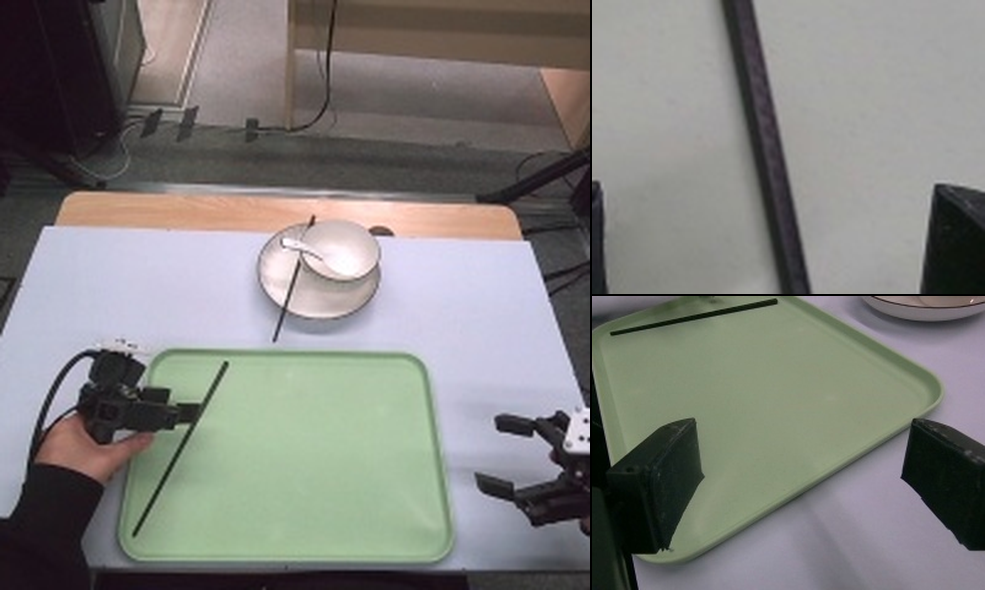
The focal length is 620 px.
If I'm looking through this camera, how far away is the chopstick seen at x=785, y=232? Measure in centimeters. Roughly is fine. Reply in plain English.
From the look of it, the chopstick seen at x=785, y=232 is 13 centimetres from the camera.
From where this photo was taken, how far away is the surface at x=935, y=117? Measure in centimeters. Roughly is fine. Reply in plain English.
Seen from the camera, the surface at x=935, y=117 lies at a depth of 17 centimetres.
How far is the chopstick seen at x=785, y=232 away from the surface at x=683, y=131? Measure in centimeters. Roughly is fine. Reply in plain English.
The estimated distance from the surface at x=683, y=131 to the chopstick seen at x=785, y=232 is 3 centimetres.
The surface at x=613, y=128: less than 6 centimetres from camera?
no
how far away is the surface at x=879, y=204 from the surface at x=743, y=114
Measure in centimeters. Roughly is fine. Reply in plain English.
Straight-line distance, the surface at x=743, y=114 to the surface at x=879, y=204: 4 centimetres.
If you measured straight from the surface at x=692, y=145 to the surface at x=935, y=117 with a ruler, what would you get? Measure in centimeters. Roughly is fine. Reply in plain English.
The surface at x=692, y=145 and the surface at x=935, y=117 sit about 7 centimetres from each other.
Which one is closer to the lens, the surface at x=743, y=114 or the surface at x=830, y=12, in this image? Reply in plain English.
Of the surface at x=743, y=114 and the surface at x=830, y=12, the one in front from the camera's view is the surface at x=743, y=114.
